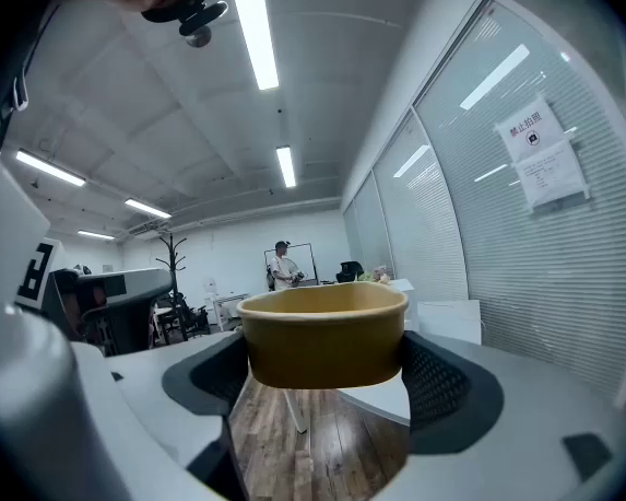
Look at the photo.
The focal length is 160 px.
### Guess how far the tan rectangular food container seen at (x=322, y=334) is from the lens. Use m.
0.06 m

### Work out how far the tan rectangular food container seen at (x=322, y=334) is from pixel (x=223, y=143). Use m.
4.13 m

### So how far away from us is pixel (x=262, y=279) in this picture in m?
4.63 m

### Tell me the distance between the camera and pixel (x=213, y=216). Use m.
4.63 m

